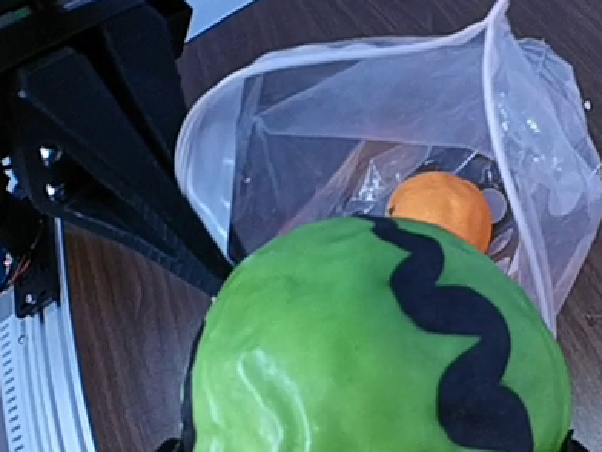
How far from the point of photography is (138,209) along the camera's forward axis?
135 millimetres

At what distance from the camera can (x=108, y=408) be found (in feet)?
1.448

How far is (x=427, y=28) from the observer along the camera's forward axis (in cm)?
47.7

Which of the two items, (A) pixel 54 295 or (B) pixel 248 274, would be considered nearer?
(B) pixel 248 274

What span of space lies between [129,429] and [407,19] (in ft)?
1.547

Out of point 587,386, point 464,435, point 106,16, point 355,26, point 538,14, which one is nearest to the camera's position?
point 464,435

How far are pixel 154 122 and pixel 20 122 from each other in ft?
0.125

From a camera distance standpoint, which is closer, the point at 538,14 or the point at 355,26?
the point at 538,14

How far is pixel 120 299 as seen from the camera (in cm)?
48.6

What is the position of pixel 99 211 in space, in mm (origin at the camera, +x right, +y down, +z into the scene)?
(-64, -4, 157)

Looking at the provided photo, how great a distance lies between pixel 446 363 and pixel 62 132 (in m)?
0.105

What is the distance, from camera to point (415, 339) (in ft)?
0.241

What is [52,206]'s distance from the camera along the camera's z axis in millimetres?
157

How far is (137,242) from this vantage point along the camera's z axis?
0.153 m

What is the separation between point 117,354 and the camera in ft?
1.510

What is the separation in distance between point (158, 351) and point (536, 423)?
0.414 meters

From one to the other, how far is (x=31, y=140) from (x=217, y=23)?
0.528 m

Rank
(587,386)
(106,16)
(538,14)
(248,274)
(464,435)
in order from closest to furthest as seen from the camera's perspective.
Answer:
(464,435) < (248,274) < (106,16) < (587,386) < (538,14)

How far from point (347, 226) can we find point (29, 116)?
0.295 feet

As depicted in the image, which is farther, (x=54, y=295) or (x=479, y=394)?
(x=54, y=295)

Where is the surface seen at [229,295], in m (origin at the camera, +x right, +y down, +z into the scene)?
(-0.012, 0.012, 0.088)

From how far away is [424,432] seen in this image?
0.068 meters

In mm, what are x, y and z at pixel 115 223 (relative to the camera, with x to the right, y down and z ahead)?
(-57, 0, 154)
